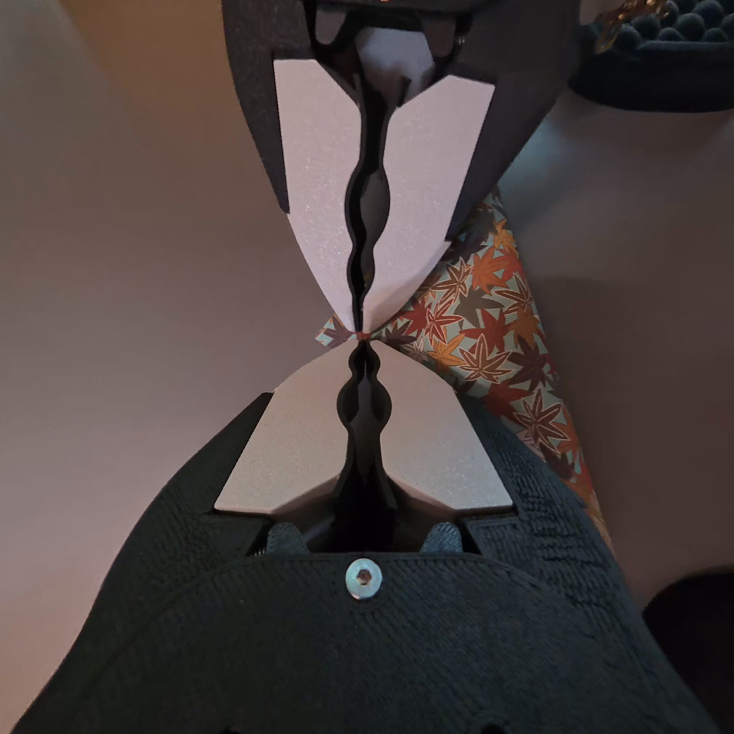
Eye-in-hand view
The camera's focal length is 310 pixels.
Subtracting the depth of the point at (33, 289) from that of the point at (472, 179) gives -6.4 cm.
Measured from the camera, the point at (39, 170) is 17.6 cm away.
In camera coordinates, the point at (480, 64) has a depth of 7.9 cm.
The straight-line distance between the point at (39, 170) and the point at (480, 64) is 23.9 cm.
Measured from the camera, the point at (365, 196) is 16.8 cm away.
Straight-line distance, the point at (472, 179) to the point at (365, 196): 8.9 cm.
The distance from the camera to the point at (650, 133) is 17.4 cm.
